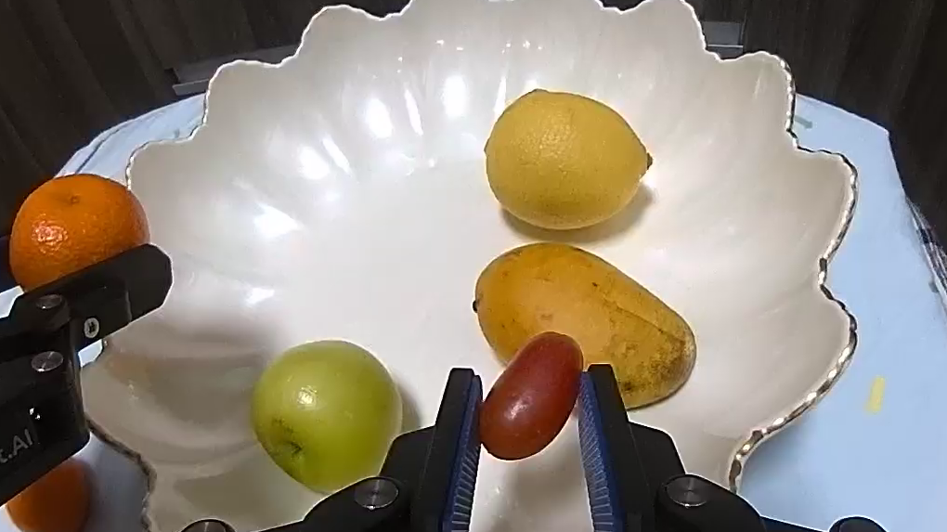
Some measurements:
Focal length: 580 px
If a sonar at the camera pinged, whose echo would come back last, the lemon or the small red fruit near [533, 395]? the lemon
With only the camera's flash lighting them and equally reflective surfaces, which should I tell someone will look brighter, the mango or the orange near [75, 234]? the orange
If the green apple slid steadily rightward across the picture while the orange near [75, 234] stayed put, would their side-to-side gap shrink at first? no
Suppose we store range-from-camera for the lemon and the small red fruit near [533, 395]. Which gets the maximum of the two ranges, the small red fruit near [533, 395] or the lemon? the lemon
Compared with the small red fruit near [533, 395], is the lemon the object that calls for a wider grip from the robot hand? yes
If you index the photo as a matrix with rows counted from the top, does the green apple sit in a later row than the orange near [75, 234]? yes
